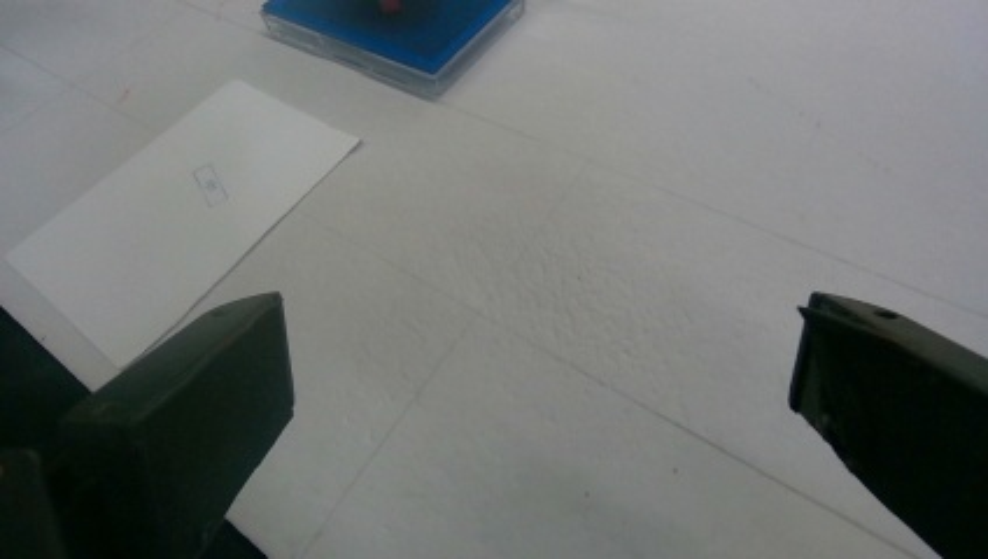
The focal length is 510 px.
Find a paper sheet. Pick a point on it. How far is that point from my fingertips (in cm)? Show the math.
Where the fingertips would meet: pixel (533, 308), depth ≈ 11.2 cm
Paper sheet: pixel (143, 245), depth ≈ 23.7 cm
Ahead = object depth - fingertip depth = 23.7 - 11.2 = 12.5 cm
Right of the fingertips ≈ -17.4 cm
Down from the fingertips ≈ -2.2 cm
Distance = √(ahead² + right² + down²) = √(12.5² + (-17.4)² + (-2.2)²) = 21.5 cm
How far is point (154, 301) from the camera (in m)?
0.220
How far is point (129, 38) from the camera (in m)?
0.328
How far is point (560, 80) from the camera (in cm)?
26.7
